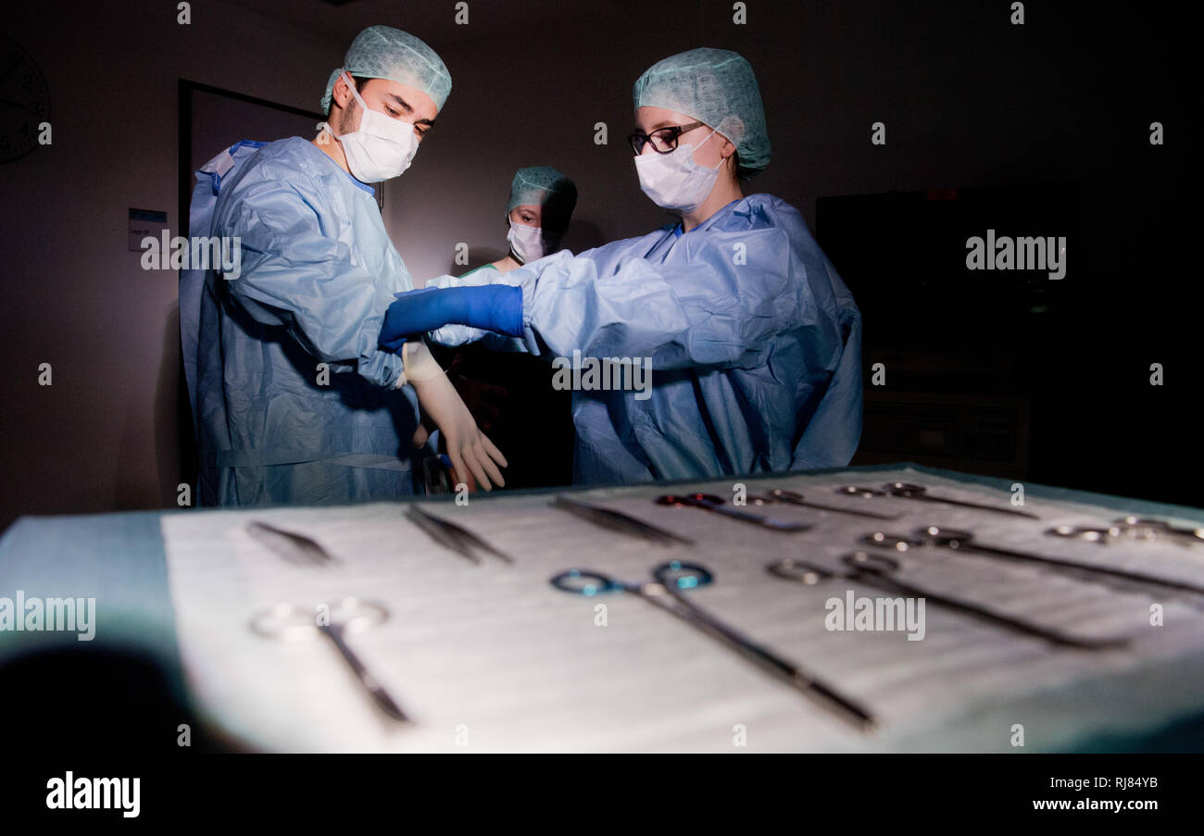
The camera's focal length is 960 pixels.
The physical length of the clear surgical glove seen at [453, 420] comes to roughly 0.3 m.
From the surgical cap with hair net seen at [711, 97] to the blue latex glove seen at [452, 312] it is 0.7 m.
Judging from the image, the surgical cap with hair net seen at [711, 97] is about 0.3 m long.
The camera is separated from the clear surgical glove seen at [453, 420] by 1.7 m.
